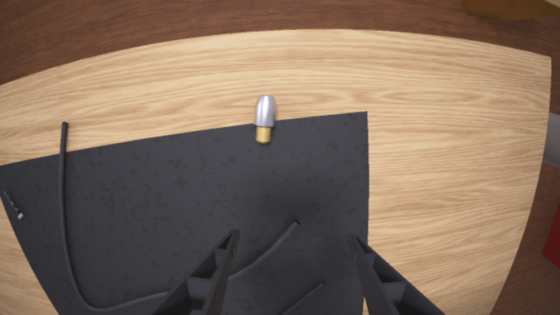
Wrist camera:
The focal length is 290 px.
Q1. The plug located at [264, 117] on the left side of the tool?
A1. yes

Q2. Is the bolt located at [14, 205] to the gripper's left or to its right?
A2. Should be left.

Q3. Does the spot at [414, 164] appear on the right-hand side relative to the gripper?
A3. yes

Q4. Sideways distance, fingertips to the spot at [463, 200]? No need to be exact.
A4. Should be 18 cm right.

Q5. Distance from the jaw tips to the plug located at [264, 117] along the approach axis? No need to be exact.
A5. About 9 cm, forward only.

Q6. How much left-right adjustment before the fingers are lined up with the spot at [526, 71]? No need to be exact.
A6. My estimate is 26 cm right.

